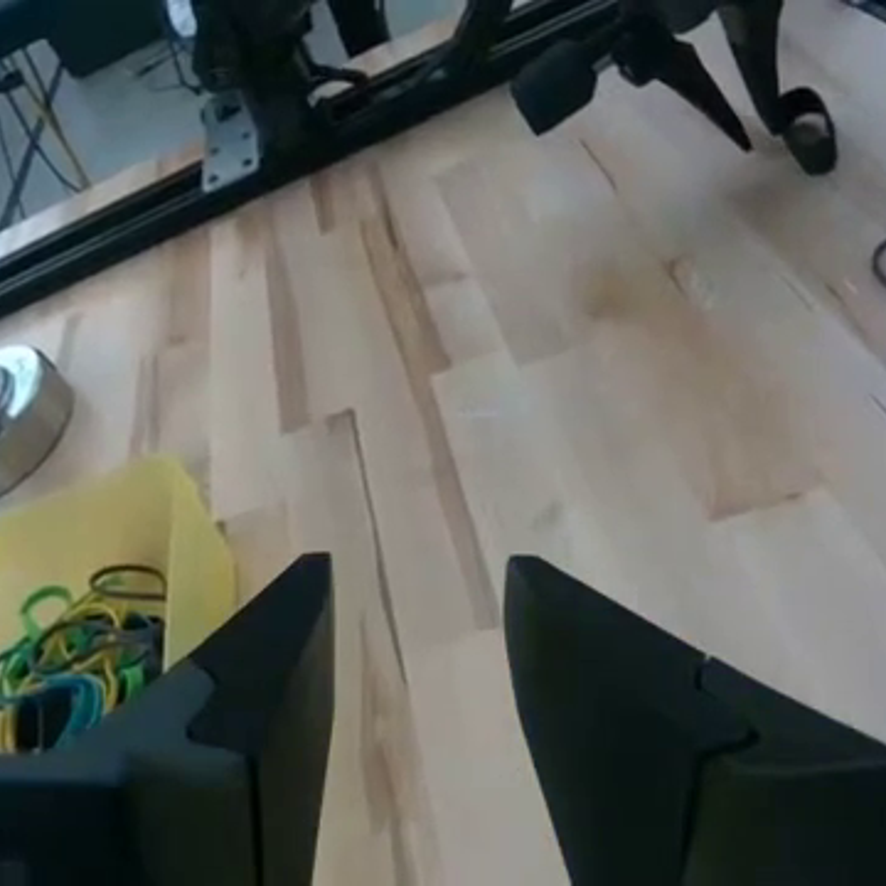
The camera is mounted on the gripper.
Where is the shallow yellow plastic bin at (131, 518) left-right relative to the gripper fingers, and how far? -> 116 mm to the left
please estimate depth for the shallow yellow plastic bin -> 385 mm
